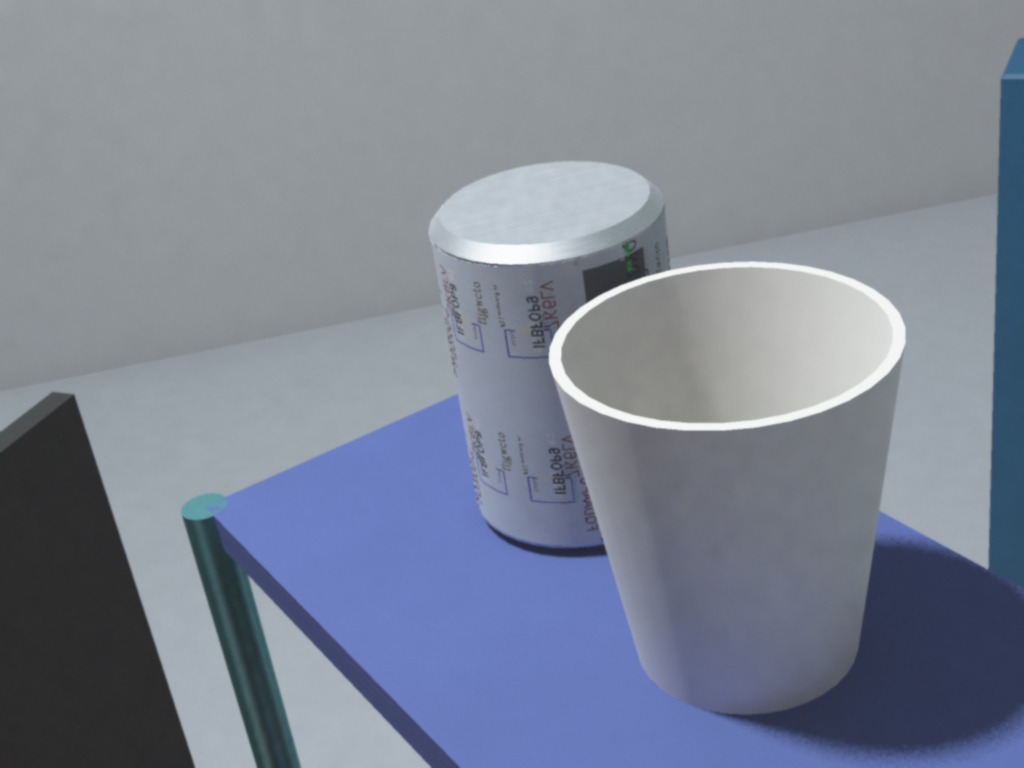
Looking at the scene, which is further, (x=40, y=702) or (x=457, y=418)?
(x=40, y=702)

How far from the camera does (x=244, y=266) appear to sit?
4064 millimetres

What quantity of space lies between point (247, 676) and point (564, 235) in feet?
0.78

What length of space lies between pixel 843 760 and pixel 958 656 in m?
0.05

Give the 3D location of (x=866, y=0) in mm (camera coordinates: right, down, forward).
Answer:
(972, -1051, 4010)

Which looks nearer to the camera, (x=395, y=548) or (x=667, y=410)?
(x=667, y=410)

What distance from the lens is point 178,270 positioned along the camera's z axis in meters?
4.04

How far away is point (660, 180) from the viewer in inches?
163.54

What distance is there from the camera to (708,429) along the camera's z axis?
0.34m

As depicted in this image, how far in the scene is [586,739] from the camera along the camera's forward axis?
15.85 inches

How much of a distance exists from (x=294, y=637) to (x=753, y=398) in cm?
261.7

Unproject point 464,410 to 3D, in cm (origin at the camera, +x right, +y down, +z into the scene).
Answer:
(-1.5, 0.9, 47.6)

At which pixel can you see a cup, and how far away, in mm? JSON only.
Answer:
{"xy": [736, 501], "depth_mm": 356}

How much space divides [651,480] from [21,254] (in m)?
3.85

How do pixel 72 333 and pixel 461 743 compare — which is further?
pixel 72 333

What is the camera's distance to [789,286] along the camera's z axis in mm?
413

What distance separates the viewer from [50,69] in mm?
3731

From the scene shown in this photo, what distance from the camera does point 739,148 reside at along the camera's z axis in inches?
163.36
